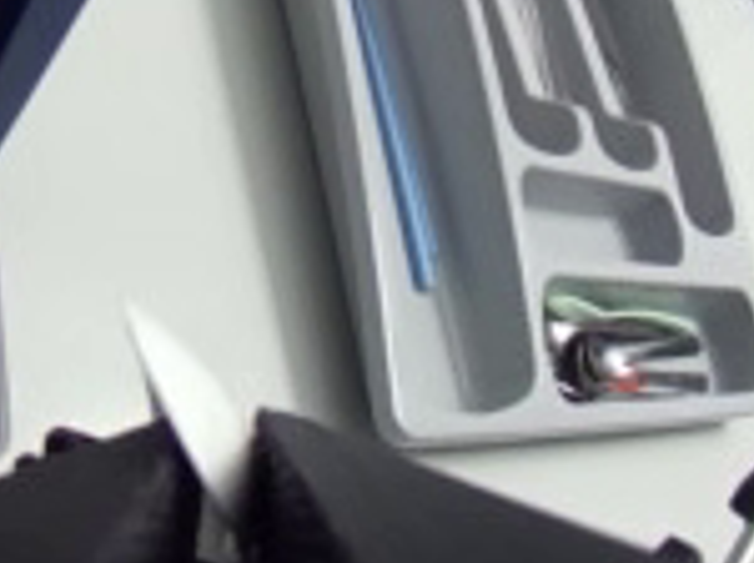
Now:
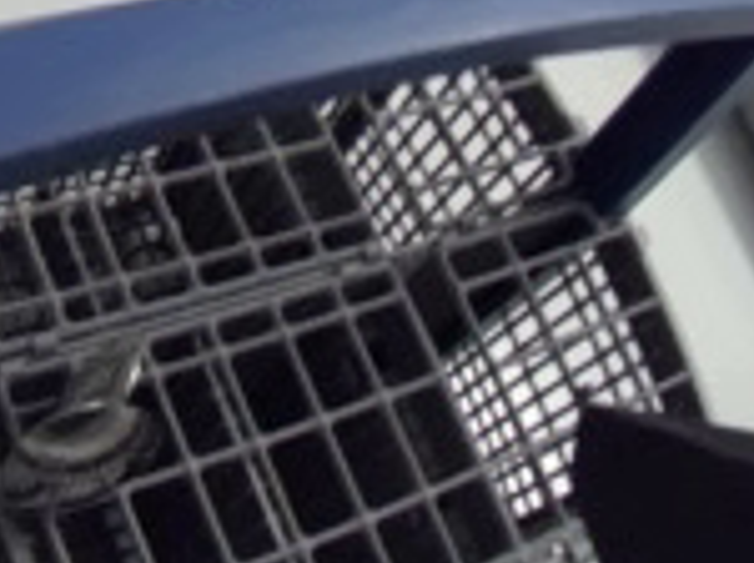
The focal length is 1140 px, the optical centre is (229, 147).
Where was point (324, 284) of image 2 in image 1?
out of view
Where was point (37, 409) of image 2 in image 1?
out of view
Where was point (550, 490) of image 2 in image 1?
out of view
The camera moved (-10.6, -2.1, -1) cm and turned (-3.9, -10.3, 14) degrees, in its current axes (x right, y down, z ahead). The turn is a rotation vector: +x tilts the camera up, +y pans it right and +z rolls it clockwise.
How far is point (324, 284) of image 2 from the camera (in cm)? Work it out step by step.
Same point in image 1: out of view, so can't triangulate
Depth ≈ 23.2 cm
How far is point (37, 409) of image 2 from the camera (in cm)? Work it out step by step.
Same point in image 1: out of view, so can't triangulate
Depth ≈ 20.1 cm
